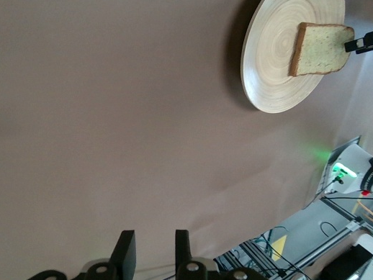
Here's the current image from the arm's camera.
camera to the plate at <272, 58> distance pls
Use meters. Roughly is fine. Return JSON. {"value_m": 0.60}
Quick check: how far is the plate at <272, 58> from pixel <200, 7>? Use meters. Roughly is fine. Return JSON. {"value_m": 0.21}
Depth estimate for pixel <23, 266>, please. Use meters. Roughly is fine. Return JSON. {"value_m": 0.53}
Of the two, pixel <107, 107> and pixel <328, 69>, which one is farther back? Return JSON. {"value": "pixel <328, 69>"}
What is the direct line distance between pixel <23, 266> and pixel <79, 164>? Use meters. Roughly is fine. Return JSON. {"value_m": 0.25}
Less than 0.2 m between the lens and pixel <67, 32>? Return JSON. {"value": false}
